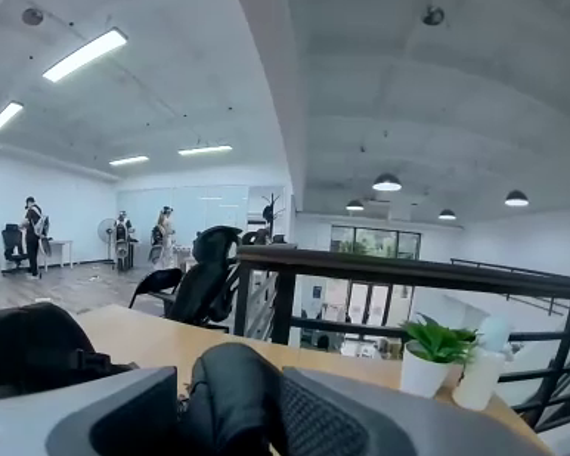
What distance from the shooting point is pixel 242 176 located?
545.2 cm

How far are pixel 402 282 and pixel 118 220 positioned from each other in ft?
18.39

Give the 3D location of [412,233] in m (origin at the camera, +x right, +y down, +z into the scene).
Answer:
(4.194, 0.116, 7.229)

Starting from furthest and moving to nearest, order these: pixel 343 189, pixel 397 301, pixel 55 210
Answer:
1. pixel 397 301
2. pixel 343 189
3. pixel 55 210

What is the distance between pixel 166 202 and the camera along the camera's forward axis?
507.8cm

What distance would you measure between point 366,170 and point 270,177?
3044 millimetres

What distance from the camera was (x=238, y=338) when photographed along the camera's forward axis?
61.9 centimetres

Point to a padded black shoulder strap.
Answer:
[232, 449]

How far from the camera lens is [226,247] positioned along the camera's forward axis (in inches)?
36.40

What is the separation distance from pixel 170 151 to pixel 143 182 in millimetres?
1089

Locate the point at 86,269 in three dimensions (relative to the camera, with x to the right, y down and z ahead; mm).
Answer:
(-4878, 928, 4060)

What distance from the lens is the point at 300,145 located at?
2.72 metres

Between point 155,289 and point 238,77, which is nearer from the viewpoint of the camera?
point 155,289

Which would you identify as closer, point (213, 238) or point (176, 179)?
point (213, 238)

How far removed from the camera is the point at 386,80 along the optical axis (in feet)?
10.99

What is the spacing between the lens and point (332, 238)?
7653 mm

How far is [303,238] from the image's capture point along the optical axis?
7686 millimetres

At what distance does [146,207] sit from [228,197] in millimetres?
2151
